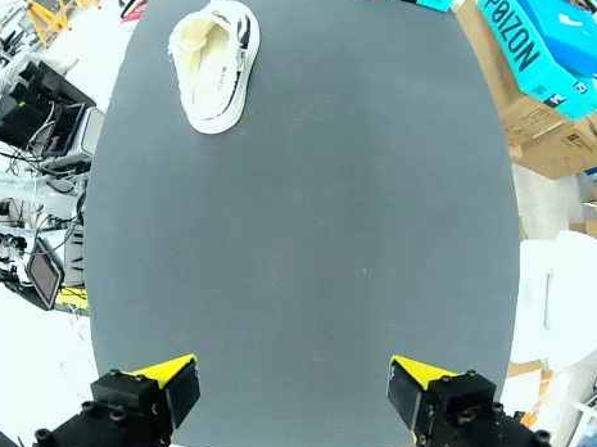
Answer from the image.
Is the spot at (447, 235) nearer than 20 cm to the camera or not? Reply YES or NO. -> NO.
Depth of the spot at (405, 355) from the viewer? Reply in plain English. -> The spot at (405, 355) is at a depth of 30.8 cm.
the depth at the spot at (374, 58)? Reply in plain English. -> The photo places the spot at (374, 58) at a depth of 37.0 cm.
I wonder if the spot at (184, 186) is further away from the camera than the spot at (405, 407). Reply YES or NO. -> YES.
Of the spot at (384, 104) and the spot at (366, 398), which one is farther from the camera? Reply in plain English. -> When the spot at (366, 398) and the spot at (384, 104) are compared by camera distance, the farther is the spot at (384, 104).
